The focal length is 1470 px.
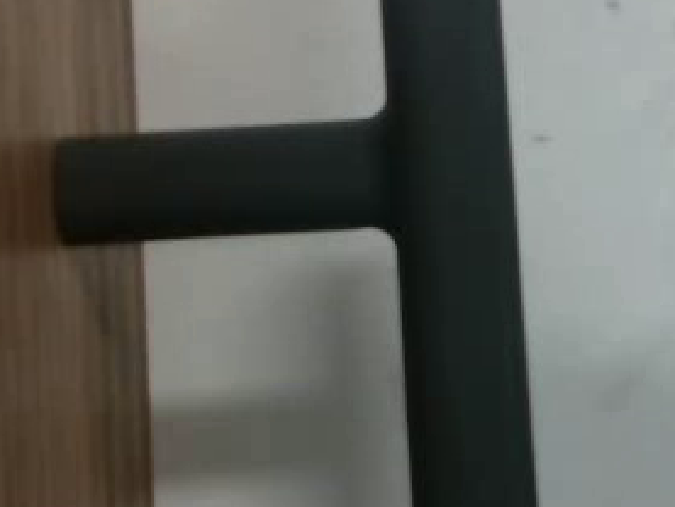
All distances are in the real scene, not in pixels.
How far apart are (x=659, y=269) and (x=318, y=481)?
7.1 cm

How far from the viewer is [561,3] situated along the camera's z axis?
0.269m

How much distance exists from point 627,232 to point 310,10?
2.76 inches

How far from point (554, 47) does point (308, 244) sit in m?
0.057

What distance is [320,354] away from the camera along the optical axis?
25.9 centimetres

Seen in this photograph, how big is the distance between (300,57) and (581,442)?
86 millimetres

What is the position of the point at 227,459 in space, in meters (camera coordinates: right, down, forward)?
(-0.019, 0.036, 0.256)

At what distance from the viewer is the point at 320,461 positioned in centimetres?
25.5

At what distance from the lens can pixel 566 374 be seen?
25.4cm

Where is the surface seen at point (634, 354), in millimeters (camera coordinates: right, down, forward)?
(52, 17, 253)

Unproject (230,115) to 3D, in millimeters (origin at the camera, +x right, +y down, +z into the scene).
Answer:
(-19, -24, 271)

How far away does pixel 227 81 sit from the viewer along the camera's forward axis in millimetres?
272

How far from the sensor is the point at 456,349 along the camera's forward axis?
0.471ft

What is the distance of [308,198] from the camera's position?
0.157 m

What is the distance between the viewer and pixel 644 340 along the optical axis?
254 mm

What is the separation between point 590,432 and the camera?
0.824ft

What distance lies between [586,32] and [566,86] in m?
0.011
